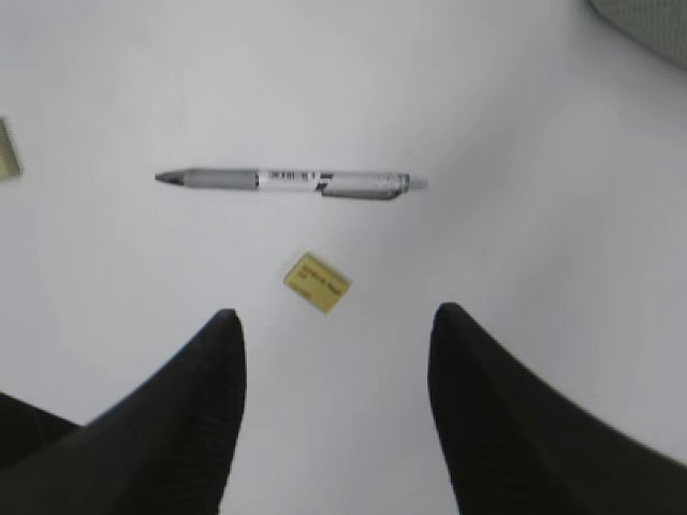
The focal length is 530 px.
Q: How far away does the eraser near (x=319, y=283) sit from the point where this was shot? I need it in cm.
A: 29.8 centimeters
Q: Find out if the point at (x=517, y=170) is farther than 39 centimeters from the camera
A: No
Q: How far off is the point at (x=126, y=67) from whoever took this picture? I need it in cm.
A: 27.1 centimeters
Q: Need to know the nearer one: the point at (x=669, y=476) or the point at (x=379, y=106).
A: The point at (x=669, y=476)
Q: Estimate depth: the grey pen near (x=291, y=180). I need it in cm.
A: 28.4 centimeters
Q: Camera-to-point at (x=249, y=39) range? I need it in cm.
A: 27.1 centimeters
